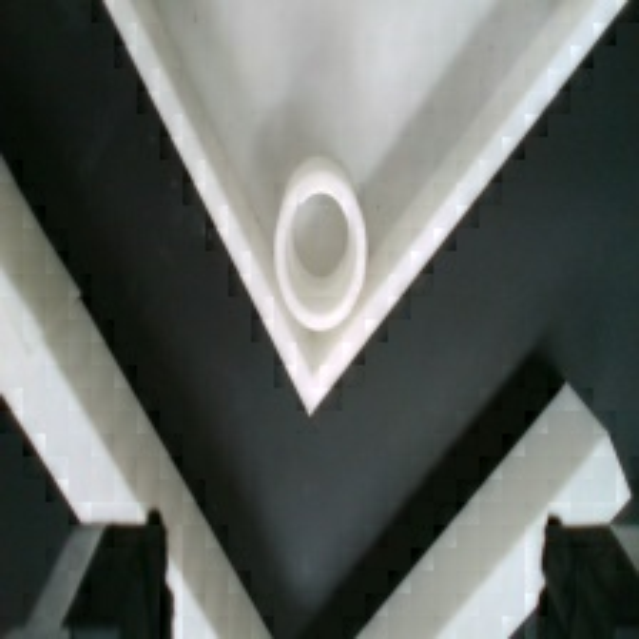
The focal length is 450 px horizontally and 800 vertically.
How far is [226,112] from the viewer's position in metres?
0.176

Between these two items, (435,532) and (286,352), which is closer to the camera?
(286,352)

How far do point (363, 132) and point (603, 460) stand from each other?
4.67 inches

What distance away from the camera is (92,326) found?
0.186 m

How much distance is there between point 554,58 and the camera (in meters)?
0.157

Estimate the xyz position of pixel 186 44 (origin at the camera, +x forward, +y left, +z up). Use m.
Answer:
(0.172, 0.052, 0.058)

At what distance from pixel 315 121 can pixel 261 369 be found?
63 millimetres

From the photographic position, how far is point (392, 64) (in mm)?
176

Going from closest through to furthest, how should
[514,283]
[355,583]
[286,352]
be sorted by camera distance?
[286,352]
[514,283]
[355,583]

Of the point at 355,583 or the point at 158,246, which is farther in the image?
the point at 355,583

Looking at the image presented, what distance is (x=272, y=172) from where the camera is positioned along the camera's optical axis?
0.181m

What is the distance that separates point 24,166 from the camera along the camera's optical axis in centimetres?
17.7

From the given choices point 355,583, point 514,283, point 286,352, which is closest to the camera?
point 286,352

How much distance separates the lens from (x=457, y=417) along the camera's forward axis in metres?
0.202

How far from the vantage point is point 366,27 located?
0.173m

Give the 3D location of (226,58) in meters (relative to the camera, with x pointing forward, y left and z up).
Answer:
(0.173, 0.037, 0.055)

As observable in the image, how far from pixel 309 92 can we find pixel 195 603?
12.3 centimetres

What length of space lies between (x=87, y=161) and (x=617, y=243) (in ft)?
0.723

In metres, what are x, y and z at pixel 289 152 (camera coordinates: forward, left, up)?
(0.180, 0.014, 0.036)

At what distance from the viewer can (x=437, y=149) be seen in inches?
7.19

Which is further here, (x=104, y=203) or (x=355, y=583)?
(x=355, y=583)

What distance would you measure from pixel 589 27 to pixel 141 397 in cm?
19.0

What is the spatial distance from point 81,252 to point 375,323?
0.392ft
